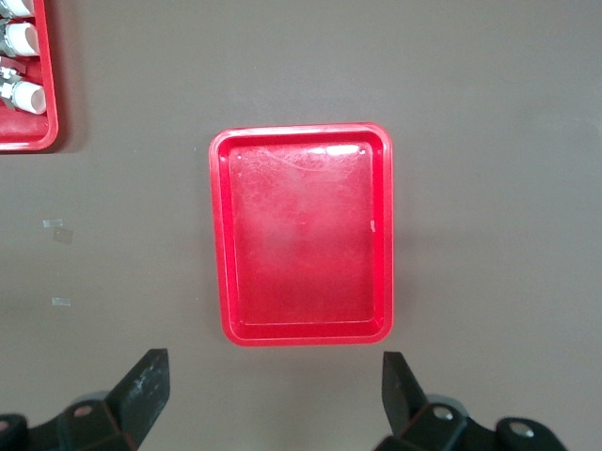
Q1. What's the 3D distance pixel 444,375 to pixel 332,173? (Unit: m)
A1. My estimate is 0.380 m.

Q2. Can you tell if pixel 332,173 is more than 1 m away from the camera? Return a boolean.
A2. False

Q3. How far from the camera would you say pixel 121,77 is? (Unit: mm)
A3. Looks like 547 mm.

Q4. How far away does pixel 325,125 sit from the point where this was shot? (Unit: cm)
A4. I'd say 52.9 cm.

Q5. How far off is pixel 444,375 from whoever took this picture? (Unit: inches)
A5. That's 23.5 in.

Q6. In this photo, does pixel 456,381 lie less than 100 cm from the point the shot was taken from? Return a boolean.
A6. True

